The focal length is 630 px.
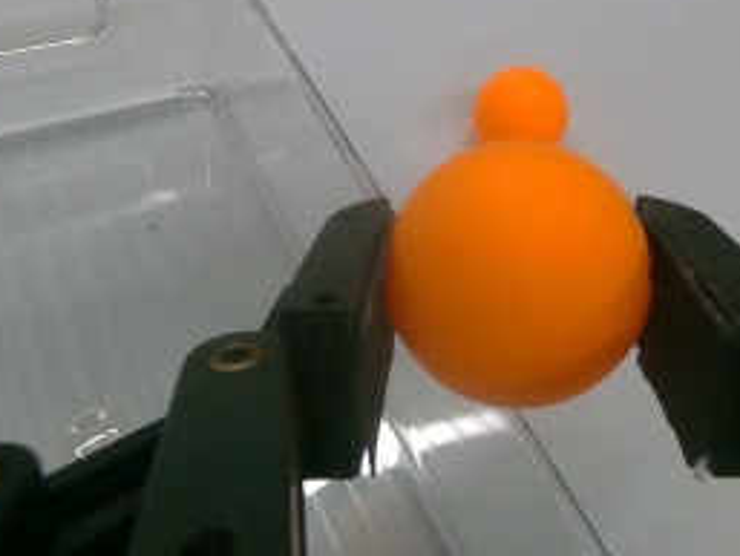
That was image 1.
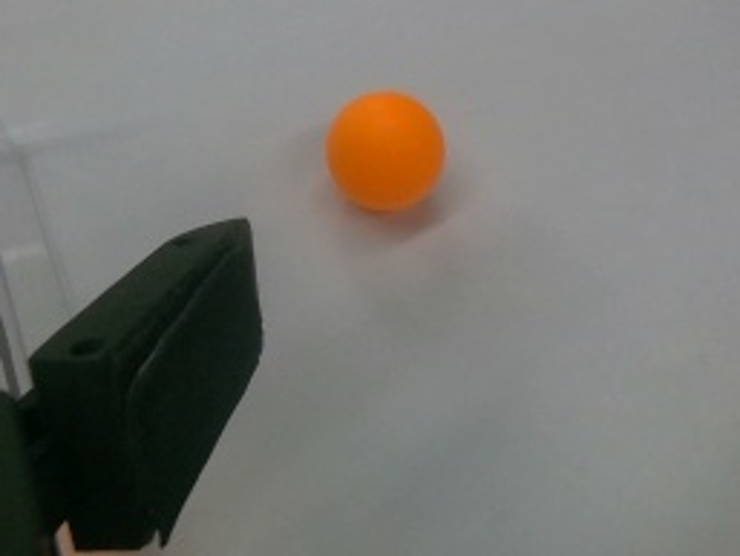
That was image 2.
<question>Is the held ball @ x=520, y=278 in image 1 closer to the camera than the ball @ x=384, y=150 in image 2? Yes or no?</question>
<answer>Yes.</answer>
